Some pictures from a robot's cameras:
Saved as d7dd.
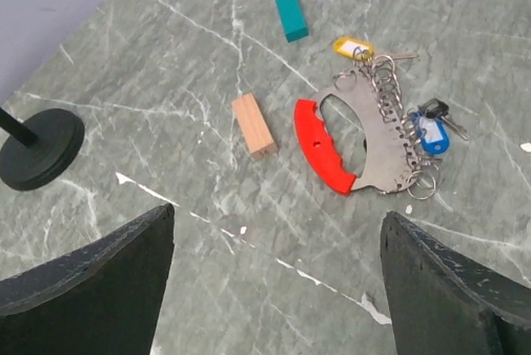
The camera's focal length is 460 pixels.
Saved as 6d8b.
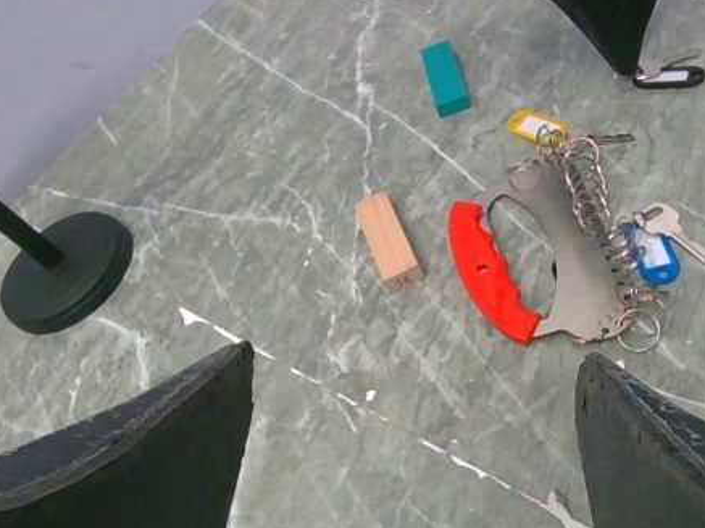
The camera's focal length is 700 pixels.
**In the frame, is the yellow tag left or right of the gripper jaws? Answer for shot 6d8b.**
right

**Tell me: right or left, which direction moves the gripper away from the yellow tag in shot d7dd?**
left

